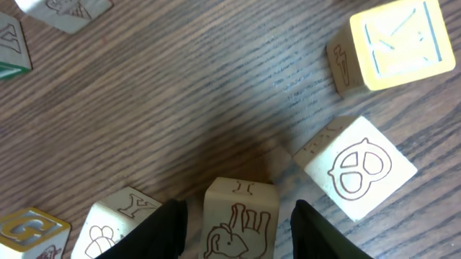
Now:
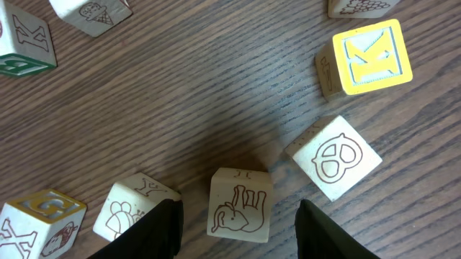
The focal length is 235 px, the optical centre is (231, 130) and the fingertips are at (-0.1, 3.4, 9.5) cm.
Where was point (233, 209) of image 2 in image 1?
[230, 232]
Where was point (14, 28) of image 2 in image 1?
out of view
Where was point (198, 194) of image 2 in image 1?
[196, 209]
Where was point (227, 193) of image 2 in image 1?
[224, 213]
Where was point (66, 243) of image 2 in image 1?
out of view
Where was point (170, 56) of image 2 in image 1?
[157, 52]
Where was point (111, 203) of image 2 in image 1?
[90, 228]
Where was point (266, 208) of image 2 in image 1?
[270, 232]
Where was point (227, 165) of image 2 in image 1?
[226, 176]
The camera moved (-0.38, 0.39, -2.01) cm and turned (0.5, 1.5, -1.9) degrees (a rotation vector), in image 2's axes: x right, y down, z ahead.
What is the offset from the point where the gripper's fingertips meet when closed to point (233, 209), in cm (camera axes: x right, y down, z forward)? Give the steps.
Same point in image 1: (230, 232)
Lens distortion: small
Corrected for the turn = (230, 232) rotated by (-0.5, -1.5, 1.9) degrees = (220, 234)
Parallax in y = 234 - 209 = 25 px
Pixels from centre = 234 - 130 = 104 px
Depth = (focal length * move down - pixels from centre * move ahead) / parallax = (235 * 0.39 - 104 * (-2.01)) / 25 = (91.65 - (-209.04)) / 25 = 300.69 / 25 = 12.0 cm
Right of the camera = (x - centre x) * depth / focal length = (233 - 231) * 12.0 / 235 = 0.1 cm
Down from the camera = (y - centre y) * depth / focal length = (209 - 130) * 12.0 / 235 = 4.0 cm
Offset = (right, down, depth) - fingertips = (0.1, 4.0, 12.0) - (-0.1, 3.4, 9.5) = (0.2, 0.6, 2.5) cm
Between the fingers? no
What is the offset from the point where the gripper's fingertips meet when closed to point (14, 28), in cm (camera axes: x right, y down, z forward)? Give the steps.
Same point in image 1: out of view, so can't triangulate
Depth ~ 13.0 cm
Right of the camera = (x - centre x) * depth / focal length = (14 - 231) * 13.0 / 235 = -12.0 cm
Down from the camera = (y - centre y) * depth / focal length = (28 - 130) * 13.0 / 235 = -5.6 cm
Offset = (right, down, depth) - fingertips = (-12.0, -5.6, 13.0) - (-0.1, 3.4, 9.5) = (-11.9, -9.0, 3.5) cm
Between the fingers? no
